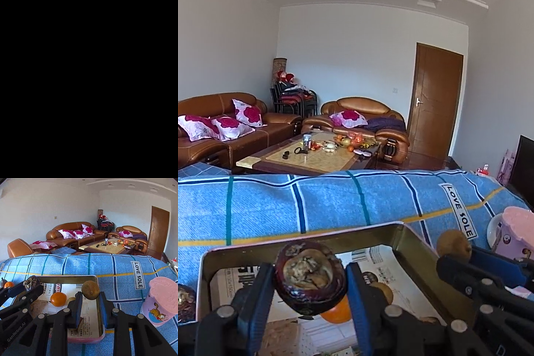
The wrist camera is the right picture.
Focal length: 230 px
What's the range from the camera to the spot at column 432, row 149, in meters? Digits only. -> 4.152
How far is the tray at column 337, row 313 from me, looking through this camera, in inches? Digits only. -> 5.7
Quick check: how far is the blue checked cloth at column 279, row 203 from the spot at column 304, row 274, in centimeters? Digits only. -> 14.8
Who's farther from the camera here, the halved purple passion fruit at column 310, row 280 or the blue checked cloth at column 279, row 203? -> blue checked cloth
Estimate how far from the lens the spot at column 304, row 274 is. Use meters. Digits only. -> 0.095
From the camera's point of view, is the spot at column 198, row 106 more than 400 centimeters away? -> no
